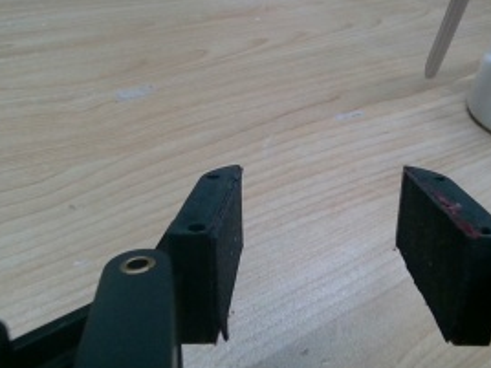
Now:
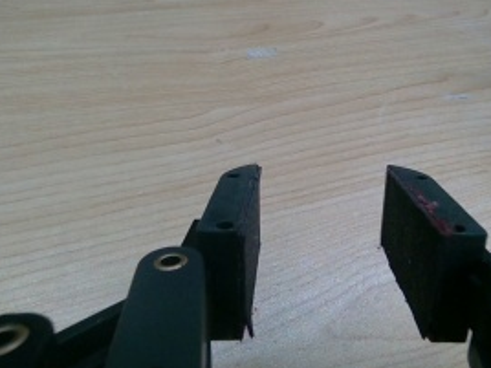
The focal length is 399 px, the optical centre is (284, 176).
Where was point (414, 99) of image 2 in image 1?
[304, 124]
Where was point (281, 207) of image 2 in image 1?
hidden
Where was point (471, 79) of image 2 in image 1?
[364, 94]
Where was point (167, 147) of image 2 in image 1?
[4, 225]
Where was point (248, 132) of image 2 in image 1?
[109, 191]
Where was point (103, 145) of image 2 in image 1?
out of view
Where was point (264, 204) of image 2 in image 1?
hidden
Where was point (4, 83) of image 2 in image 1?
out of view
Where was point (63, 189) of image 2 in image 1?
out of view
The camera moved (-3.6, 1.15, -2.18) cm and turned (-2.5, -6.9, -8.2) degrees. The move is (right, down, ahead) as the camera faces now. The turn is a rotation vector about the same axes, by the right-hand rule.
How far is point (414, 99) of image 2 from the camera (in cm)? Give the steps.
In image 1: (304, 124)
Lens distortion: small
Corrected for the turn = (304, 124) rotated by (2.5, 6.9, 8.2) degrees = (362, 112)
Parallax in x = 362 - 414 = -52 px
Pixels from centre = 362 - 284 = 78 px
Depth = (focal length × move right - pixels from centre × move ahead) / parallax = (399 × (-3.6) - 78 × (-2.18)) / (-52) = (-1436.4 - (-170.04)) / (-52) = -1266.36 / (-52) = 24.4 cm
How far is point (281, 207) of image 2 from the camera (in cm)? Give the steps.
In image 1: hidden, so can't triangulate
Estimated depth ≈ 16.8 cm
